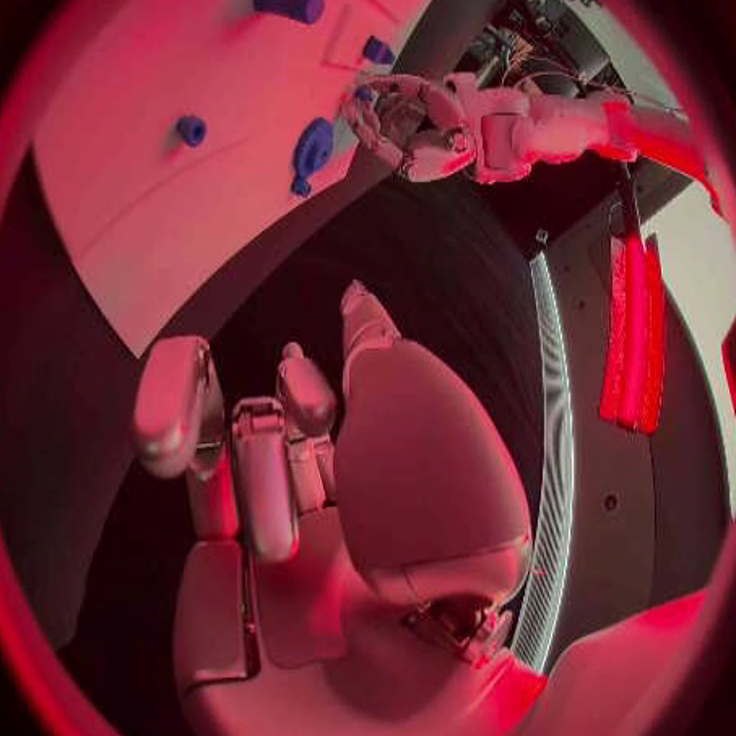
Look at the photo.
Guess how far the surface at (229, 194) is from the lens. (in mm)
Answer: Close to 149 millimetres.
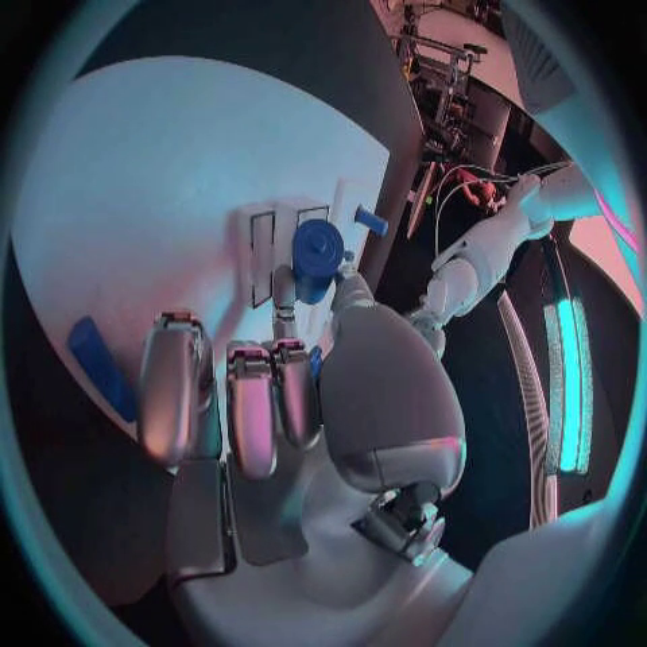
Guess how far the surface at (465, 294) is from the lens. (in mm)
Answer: Close to 281 millimetres.
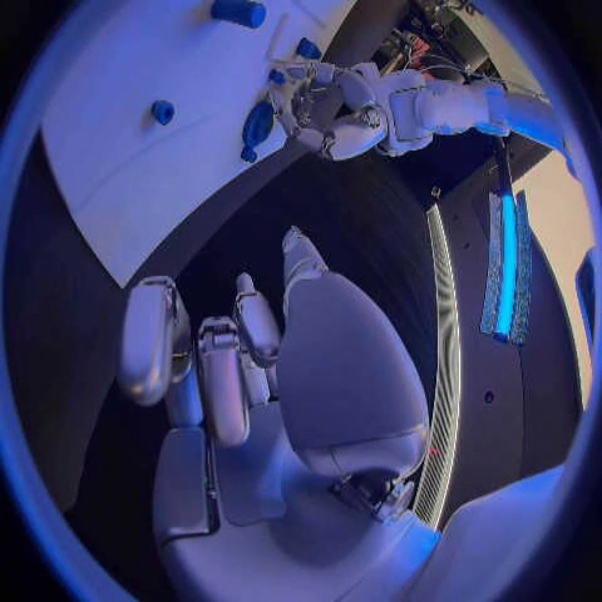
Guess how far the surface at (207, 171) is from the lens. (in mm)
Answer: Close to 184 millimetres.
